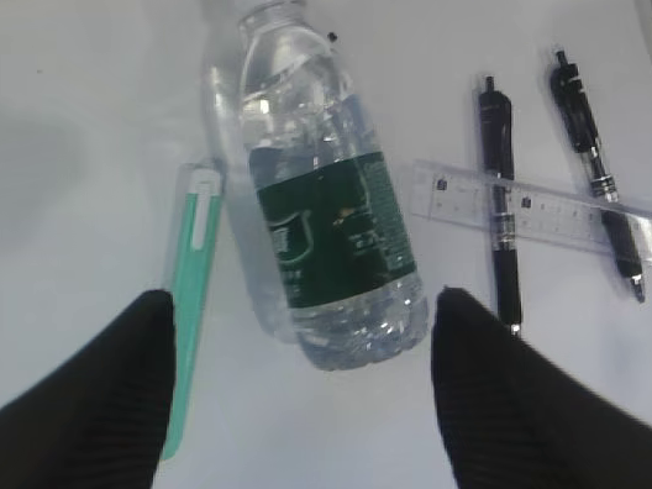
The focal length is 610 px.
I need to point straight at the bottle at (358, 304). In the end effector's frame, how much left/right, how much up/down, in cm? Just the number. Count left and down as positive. (-2.3, +6.4)
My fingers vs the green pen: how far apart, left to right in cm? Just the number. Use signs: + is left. +4.5
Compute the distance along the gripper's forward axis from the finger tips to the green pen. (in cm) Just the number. 15.8
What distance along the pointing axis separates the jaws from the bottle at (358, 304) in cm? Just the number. 11.4
